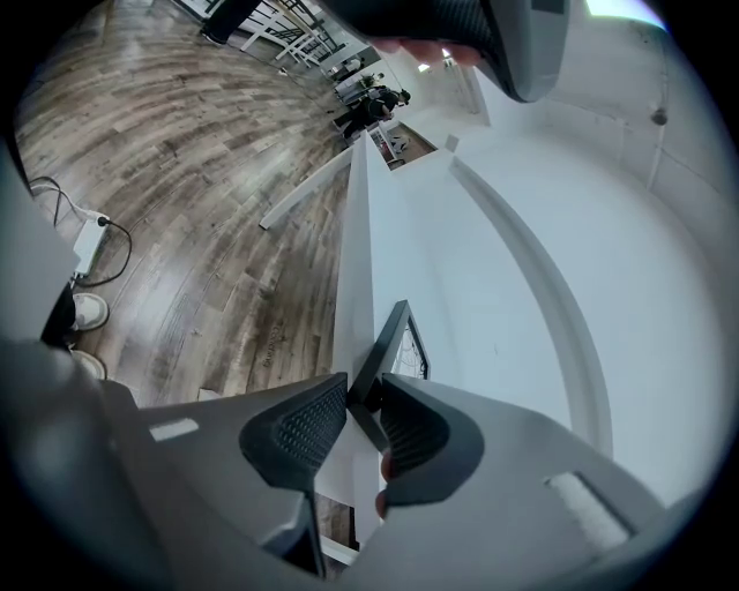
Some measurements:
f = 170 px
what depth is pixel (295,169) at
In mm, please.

1266 mm.

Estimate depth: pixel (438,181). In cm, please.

183.4 cm.

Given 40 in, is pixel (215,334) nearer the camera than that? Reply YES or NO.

YES.

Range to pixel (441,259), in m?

1.309 m.

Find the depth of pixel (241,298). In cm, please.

69.9 cm.

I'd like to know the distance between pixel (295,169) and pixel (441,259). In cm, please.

146.4 cm.

